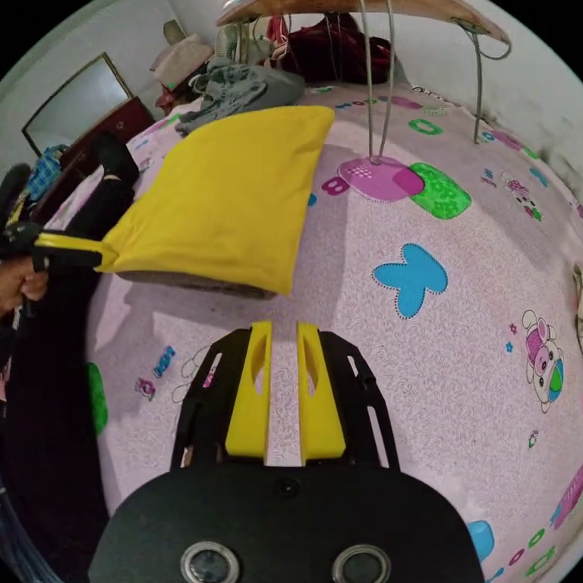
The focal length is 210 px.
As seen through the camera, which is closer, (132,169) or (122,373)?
(122,373)

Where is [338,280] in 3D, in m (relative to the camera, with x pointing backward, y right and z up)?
(-0.188, 0.042, 0.010)

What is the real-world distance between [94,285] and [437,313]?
0.44 metres

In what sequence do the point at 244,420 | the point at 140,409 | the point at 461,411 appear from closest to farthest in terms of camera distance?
the point at 244,420 < the point at 461,411 < the point at 140,409

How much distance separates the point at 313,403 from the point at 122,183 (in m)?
0.45

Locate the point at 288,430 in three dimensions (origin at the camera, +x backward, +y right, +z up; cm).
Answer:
(-14.1, -0.2, -10.7)

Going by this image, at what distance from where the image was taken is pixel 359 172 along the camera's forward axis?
0.801ft

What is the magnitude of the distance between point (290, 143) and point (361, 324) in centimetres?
18.4

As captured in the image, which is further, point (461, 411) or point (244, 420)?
point (461, 411)

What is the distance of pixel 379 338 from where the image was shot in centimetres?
16.2

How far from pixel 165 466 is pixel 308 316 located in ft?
0.67

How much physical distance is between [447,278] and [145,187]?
0.50 m

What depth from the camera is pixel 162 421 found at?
153 mm

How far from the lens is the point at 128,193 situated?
0.30 metres

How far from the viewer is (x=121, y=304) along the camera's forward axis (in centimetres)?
22.0

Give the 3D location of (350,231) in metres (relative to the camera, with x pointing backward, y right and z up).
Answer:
(-0.209, 0.059, 0.062)

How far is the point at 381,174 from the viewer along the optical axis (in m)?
0.24

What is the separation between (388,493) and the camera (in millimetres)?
35

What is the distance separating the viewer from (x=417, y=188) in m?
0.22

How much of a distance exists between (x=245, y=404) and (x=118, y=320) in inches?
9.73

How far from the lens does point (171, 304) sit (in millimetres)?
205

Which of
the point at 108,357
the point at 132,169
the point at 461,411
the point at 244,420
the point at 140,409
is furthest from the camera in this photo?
the point at 132,169
